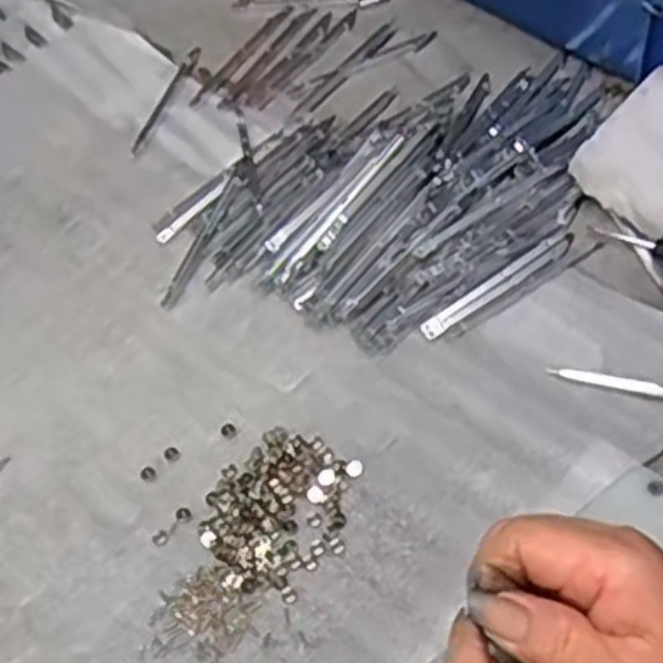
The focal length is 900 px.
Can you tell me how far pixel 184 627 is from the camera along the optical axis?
37.6 centimetres

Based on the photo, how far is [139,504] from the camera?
16.24 inches

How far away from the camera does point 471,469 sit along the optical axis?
39.3cm

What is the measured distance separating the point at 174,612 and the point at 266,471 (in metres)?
0.075

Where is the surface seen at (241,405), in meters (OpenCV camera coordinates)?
(-0.042, 0.037, 0.435)

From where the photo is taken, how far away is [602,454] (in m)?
0.386

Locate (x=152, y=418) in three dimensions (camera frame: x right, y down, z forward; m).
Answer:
(-0.085, 0.043, 0.437)

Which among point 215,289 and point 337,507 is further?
point 215,289

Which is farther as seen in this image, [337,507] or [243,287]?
[243,287]

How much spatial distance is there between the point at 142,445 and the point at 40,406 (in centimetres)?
5.6

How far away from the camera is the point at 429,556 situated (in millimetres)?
377

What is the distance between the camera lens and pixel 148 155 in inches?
20.90

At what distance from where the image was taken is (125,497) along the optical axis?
0.416 metres

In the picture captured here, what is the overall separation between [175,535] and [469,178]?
229mm

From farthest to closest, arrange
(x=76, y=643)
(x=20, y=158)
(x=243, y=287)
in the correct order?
(x=20, y=158), (x=243, y=287), (x=76, y=643)

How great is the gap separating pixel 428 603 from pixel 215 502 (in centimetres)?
10.8

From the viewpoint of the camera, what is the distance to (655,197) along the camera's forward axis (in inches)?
17.58

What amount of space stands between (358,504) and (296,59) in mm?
283

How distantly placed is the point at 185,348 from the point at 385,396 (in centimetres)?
10.4

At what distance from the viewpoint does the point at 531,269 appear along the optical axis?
0.455m

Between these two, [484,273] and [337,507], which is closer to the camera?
[337,507]

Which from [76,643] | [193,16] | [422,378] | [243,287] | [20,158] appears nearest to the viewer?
[76,643]

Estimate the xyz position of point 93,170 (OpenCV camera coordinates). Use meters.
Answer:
(-0.129, -0.084, 0.530)
